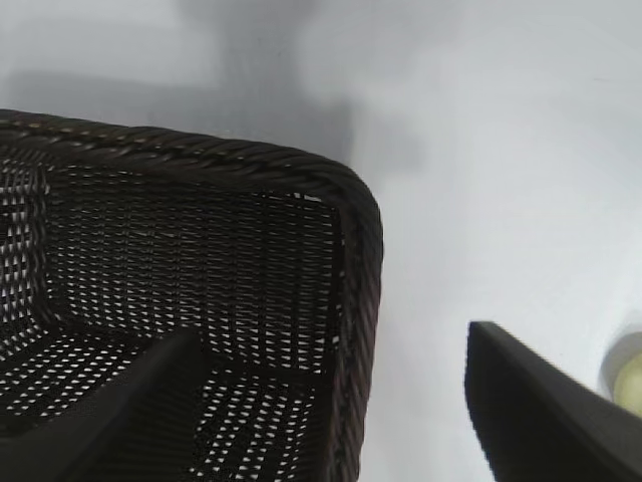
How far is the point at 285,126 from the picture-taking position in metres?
0.341

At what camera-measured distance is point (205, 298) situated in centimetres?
35.6

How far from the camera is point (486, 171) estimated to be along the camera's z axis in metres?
0.309

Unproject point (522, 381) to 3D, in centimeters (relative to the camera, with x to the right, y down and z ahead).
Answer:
(3.4, 2.6, 9.2)

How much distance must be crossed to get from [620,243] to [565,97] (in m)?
0.087

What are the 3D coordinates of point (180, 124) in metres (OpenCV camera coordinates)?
(-0.103, -0.076, 0.362)

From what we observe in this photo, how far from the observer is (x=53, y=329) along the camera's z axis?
0.379 m

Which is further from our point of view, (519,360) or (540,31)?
(540,31)

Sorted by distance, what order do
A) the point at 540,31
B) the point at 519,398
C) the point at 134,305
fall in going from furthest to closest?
the point at 134,305, the point at 540,31, the point at 519,398

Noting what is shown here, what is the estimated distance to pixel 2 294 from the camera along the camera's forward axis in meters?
0.359

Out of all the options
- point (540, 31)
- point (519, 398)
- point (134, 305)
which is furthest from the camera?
point (134, 305)

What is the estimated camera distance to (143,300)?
0.367m

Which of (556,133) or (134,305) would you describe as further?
(134,305)

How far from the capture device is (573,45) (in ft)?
0.961

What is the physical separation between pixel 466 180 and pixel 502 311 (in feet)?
0.267

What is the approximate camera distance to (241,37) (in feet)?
1.136

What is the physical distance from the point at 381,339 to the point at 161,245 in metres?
0.164

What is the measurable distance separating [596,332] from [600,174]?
90 millimetres

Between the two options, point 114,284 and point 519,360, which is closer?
point 519,360

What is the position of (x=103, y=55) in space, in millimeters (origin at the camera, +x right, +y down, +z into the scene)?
(-161, -128, 375)

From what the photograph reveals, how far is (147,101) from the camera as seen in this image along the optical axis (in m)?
0.367

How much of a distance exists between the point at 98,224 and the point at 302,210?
14.8cm

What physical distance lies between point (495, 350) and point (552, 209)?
224mm
